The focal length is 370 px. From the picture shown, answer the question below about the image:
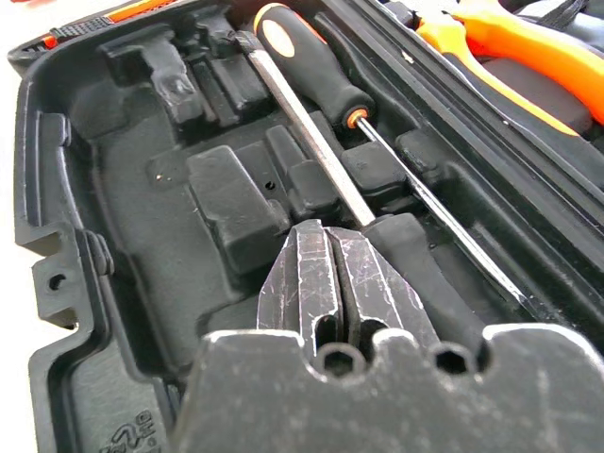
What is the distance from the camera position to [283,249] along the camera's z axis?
0.08m

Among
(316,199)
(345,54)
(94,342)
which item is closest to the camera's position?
(94,342)

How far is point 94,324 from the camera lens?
0.10m

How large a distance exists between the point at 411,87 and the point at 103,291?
12.3 cm

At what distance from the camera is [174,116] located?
14.7 centimetres

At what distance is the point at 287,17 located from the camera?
0.543 feet

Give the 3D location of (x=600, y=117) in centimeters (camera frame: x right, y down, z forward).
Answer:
(10.9, -3.9, 13.2)

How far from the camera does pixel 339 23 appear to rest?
0.16 m

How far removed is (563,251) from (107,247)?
0.446 ft

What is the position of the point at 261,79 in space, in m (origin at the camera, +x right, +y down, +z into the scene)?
(-0.016, -0.064, 0.162)

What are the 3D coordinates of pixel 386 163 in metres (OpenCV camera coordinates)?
(0.030, -0.021, 0.125)

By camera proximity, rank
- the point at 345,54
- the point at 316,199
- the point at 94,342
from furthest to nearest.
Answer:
the point at 345,54, the point at 316,199, the point at 94,342

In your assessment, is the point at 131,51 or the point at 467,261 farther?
the point at 131,51

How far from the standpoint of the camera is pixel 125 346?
0.322ft

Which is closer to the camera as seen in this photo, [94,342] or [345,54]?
[94,342]

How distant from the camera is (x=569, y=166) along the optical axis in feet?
0.36

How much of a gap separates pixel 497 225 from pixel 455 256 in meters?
0.02

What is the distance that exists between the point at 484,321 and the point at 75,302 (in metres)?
0.12

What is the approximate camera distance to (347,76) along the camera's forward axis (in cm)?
15.6

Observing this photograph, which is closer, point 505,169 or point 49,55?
point 505,169

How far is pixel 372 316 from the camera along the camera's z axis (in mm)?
66

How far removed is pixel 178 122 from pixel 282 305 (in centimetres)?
10.7

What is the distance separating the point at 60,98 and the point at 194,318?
11.9 centimetres
